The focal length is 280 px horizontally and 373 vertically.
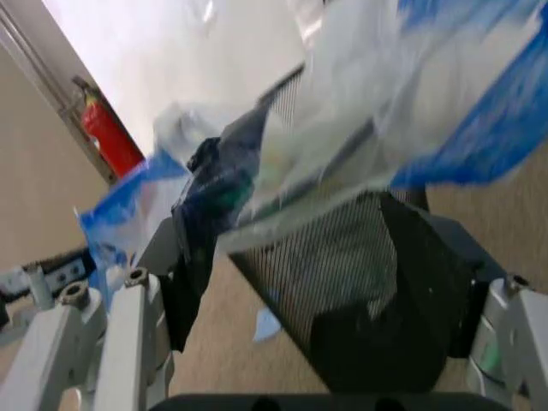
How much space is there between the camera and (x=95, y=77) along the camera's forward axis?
2.622ft

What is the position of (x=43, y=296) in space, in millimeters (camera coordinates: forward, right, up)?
(218, -181, -54)

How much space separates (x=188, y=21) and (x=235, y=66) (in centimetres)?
12.1

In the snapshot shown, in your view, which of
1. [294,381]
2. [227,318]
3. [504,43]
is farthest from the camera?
[227,318]

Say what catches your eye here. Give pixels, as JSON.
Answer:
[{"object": "bag", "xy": [360, 145]}, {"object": "mesh bin", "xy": [334, 275]}]

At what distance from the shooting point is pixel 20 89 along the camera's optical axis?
181.0cm

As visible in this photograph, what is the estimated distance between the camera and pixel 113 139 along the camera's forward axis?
89.3 cm

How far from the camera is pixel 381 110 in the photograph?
0.534ft

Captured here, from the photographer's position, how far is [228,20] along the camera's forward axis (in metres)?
0.561

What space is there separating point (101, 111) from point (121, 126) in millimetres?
62

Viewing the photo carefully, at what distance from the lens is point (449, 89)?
155 mm

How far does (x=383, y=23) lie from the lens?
6.41 inches

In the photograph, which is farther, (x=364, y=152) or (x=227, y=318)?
(x=227, y=318)

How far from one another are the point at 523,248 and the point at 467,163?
11.82 inches

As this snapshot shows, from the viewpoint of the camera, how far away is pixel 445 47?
0.498 ft

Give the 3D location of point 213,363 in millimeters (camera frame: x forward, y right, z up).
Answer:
(536, -111, -227)

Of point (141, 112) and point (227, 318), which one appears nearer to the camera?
point (227, 318)

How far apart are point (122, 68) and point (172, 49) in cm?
19.4
